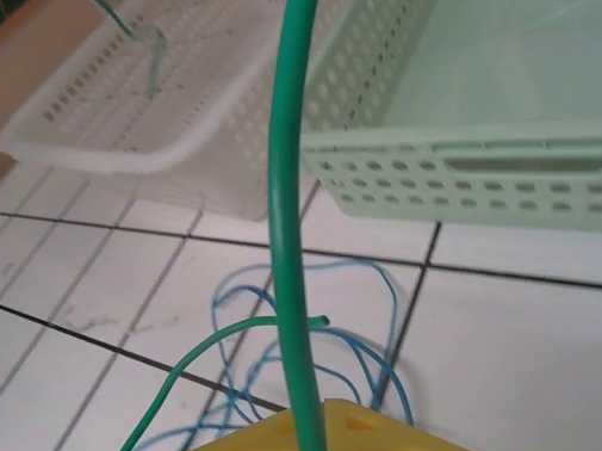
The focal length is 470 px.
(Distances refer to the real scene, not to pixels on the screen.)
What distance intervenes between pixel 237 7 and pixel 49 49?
0.39 meters

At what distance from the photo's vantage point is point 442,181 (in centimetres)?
23.9

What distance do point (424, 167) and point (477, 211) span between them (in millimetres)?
43

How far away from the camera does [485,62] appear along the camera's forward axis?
34.4 centimetres

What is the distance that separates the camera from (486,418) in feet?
0.66

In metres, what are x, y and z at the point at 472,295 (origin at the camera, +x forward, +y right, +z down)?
(0.239, 0.089, 0.036)

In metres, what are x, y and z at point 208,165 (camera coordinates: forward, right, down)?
(0.273, -0.053, -0.034)

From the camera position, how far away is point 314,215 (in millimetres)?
329

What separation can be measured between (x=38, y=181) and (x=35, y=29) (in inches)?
12.16

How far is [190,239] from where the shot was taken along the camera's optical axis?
37.5 cm

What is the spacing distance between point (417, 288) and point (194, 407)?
0.15m

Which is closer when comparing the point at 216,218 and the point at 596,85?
the point at 596,85

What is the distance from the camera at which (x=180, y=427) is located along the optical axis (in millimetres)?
268

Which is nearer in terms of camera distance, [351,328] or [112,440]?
[351,328]

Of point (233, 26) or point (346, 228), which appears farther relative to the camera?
point (233, 26)

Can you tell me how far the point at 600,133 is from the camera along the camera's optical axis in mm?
168

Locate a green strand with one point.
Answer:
[173,378]

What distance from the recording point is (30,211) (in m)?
0.54
